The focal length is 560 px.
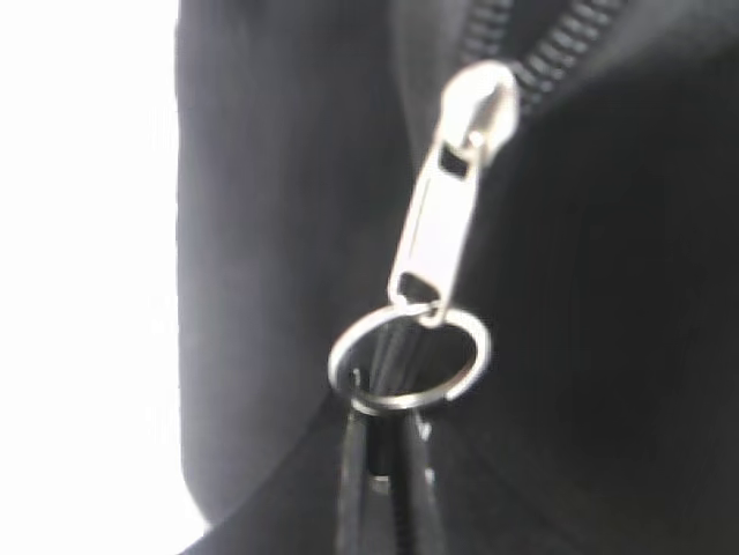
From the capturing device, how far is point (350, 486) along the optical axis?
7.7 cm

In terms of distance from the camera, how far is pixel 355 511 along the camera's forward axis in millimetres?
71

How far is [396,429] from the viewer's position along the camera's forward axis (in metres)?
0.095

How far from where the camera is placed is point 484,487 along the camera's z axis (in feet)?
0.252

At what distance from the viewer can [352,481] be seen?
7.9cm

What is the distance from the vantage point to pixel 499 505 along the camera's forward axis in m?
0.072

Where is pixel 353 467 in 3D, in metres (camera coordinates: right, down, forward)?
(-0.003, 0.030, 0.082)

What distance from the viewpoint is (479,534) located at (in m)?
0.065

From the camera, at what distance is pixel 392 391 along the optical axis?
10.5cm

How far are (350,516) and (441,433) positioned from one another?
0.026 metres

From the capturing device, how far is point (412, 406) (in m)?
0.100

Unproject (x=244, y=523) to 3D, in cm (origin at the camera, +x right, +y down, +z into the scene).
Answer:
(-1.5, 3.1, 6.7)

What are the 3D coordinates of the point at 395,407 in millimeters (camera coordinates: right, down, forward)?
(4, 26, 100)
